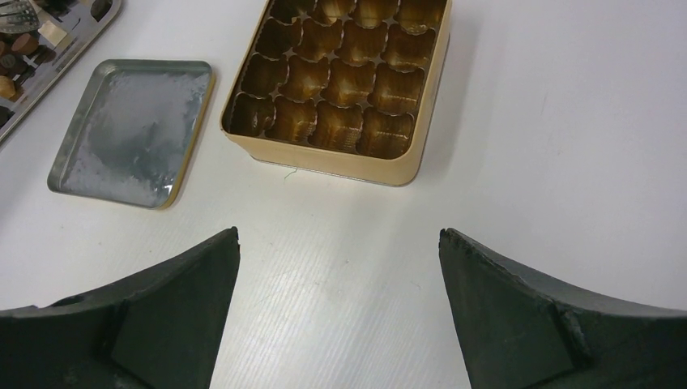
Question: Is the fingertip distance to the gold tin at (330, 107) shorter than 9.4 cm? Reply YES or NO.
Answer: NO

